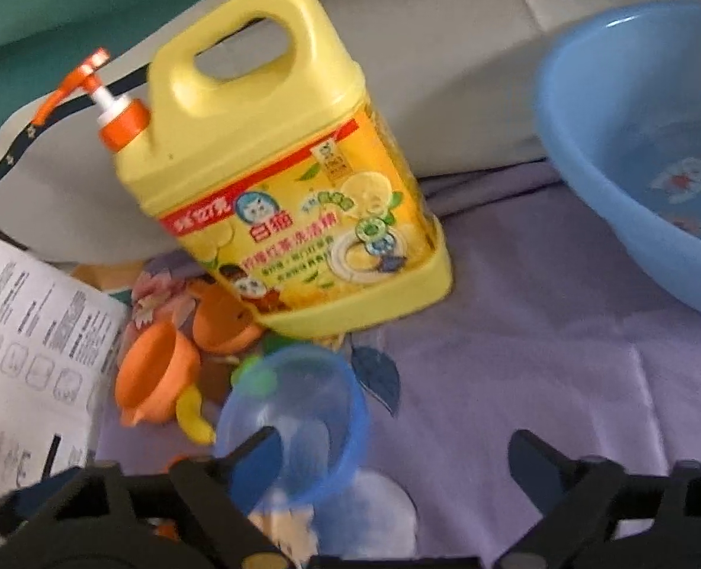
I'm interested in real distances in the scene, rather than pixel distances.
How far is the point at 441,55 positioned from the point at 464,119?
2.12 inches

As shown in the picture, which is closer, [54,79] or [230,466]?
[230,466]

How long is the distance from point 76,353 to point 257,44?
0.42 m

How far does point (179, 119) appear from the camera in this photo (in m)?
0.20

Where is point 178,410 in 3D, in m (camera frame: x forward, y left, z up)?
(0.335, 0.145, -0.100)

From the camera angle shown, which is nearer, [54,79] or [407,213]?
[407,213]

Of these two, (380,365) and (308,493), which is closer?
(308,493)

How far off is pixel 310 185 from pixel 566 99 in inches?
6.30

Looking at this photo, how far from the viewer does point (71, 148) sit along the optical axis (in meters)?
0.37

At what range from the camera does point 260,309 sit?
305 millimetres

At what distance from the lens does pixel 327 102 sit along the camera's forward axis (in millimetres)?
192

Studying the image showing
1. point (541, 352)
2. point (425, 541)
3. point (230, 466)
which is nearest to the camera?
point (230, 466)

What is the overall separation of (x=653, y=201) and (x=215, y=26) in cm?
28.7

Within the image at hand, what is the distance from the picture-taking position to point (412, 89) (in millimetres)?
315

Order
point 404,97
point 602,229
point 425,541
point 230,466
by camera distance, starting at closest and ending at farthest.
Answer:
1. point 230,466
2. point 425,541
3. point 602,229
4. point 404,97

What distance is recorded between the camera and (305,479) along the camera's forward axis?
0.857 ft

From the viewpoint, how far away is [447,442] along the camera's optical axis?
232 mm

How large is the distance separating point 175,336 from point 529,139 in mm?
345

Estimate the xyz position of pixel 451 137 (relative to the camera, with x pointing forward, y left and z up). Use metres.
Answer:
(0.320, -0.075, 0.115)

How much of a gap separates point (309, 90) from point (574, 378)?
0.20 meters

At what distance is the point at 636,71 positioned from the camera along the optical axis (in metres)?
0.25

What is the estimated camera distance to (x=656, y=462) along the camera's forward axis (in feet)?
0.54

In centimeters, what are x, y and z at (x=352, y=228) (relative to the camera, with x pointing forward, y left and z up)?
(24.5, -0.1, 3.1)
